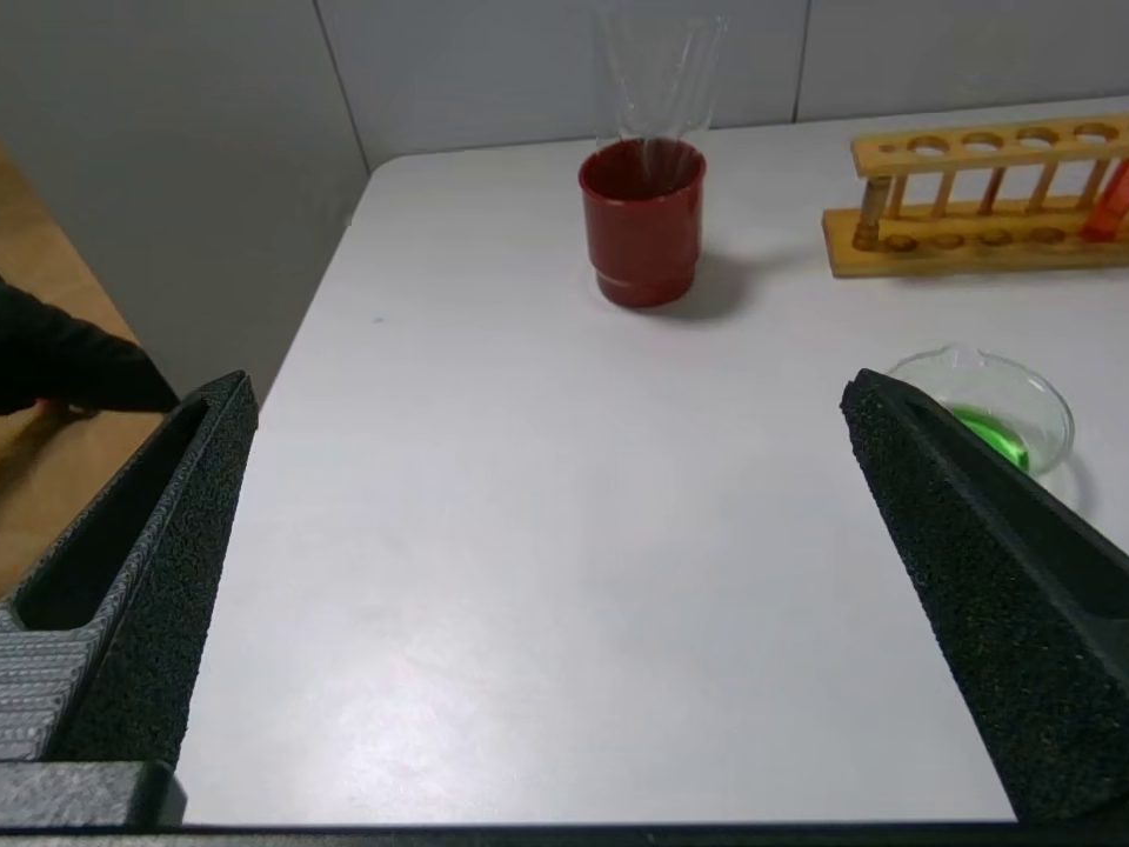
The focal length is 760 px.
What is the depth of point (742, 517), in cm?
40.3
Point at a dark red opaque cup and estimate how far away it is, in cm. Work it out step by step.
Location: (640, 174)
Endpoints: (642, 140), (642, 307)
Span in pixels = 307 - 140 = 167 px
True span ≈ 11.2 cm
Depth = focal length * true span / span in pixels = 760 * 11.2 / 167 = 51.0 cm
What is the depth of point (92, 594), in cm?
8.1
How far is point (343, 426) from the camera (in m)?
0.50
